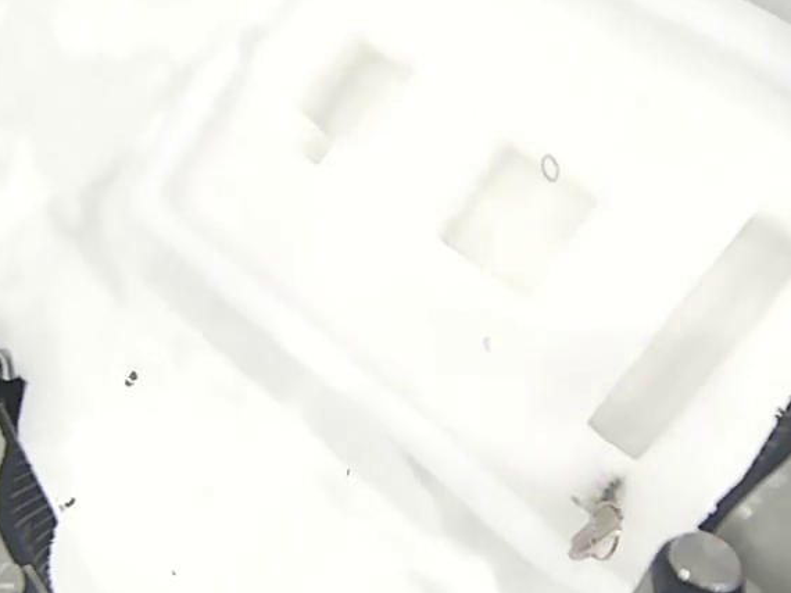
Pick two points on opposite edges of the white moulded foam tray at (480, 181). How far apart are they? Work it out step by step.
Real span ≈ 21.6 cm
Opposite edges: (400, 454), (709, 11)
Apparent span = √((709 - 400)² + (454 - 11)²) = 540 px
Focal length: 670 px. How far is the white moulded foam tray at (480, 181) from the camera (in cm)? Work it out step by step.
Distance = focal length × real span / apparent span = 670 × 21.6 / 540 = 26.8 cm
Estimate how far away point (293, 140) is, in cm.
30.0
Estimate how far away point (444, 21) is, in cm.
28.0
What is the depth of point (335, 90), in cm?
29.6
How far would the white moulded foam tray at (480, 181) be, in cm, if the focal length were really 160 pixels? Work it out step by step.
Distance = focal length × real span / apparent span = 160 × 21.6 / 540 = 6.4 cm
